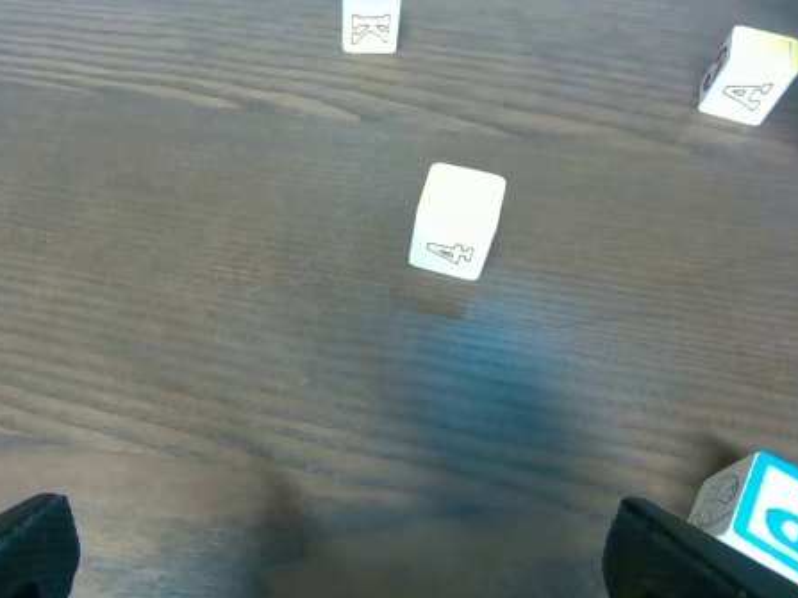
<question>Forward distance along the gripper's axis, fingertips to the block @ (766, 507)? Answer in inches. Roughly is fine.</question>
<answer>2 inches.</answer>
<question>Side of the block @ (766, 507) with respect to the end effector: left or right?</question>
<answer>Right.</answer>
